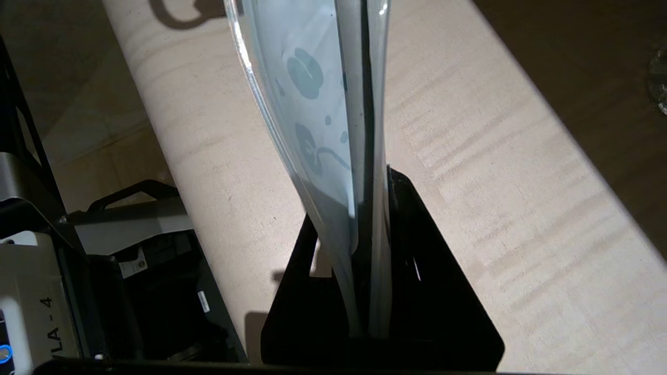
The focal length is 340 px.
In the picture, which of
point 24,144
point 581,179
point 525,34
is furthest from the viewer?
point 24,144

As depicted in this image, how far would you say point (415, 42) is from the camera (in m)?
0.200

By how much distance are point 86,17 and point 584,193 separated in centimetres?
156.7

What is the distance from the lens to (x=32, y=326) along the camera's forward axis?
0.274 metres

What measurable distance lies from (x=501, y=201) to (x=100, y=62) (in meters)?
1.386

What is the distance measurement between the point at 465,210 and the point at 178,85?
17.9 cm

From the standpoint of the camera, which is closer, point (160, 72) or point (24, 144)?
point (160, 72)

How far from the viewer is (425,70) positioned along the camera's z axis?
0.196 meters

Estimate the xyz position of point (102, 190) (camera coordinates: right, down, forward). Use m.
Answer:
(-0.715, 0.002, 1.025)

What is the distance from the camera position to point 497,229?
173 mm

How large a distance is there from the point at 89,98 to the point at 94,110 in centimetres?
5.1

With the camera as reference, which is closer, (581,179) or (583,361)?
(583,361)

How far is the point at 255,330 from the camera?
0.553ft

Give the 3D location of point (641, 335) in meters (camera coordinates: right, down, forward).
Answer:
(0.146, 0.069, 0.159)

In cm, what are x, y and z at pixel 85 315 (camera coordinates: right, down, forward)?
(-24.9, 12.5, 33.1)

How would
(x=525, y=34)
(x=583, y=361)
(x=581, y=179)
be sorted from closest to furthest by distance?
(x=583, y=361), (x=581, y=179), (x=525, y=34)

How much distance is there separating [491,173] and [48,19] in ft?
5.307

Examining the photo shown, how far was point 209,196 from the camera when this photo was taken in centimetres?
18.3

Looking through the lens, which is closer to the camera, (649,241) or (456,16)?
(649,241)

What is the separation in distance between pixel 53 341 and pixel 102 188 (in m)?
0.888

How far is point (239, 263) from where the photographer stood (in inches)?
6.83

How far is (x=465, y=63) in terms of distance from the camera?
19.6 centimetres

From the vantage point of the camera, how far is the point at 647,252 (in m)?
0.168
